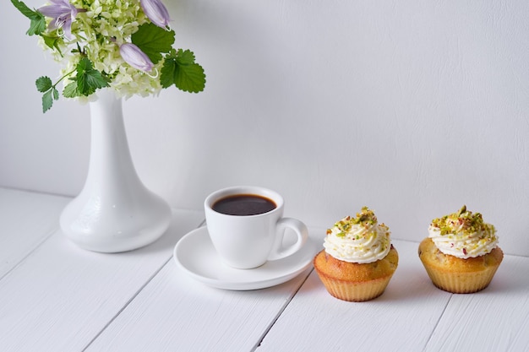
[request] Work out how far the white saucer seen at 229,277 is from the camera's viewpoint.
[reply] approx. 1078 mm
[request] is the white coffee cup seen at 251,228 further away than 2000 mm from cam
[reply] no
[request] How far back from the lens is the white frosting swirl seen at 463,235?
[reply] approx. 1024 mm
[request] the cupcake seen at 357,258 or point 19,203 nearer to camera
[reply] the cupcake seen at 357,258
